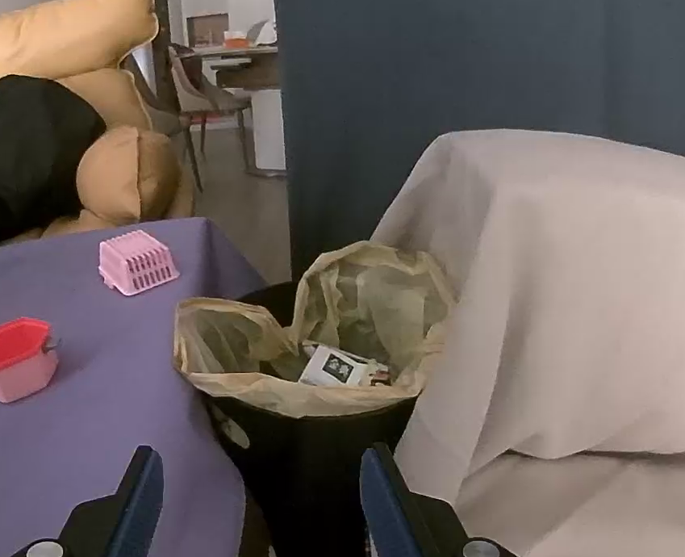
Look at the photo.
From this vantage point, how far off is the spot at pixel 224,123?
Somewhere near 151.9 in.

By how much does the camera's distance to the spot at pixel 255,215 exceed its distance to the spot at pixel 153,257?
Roughly 77.6 in.

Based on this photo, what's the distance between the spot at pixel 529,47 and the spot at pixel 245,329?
Around 16.4 in, point to point.

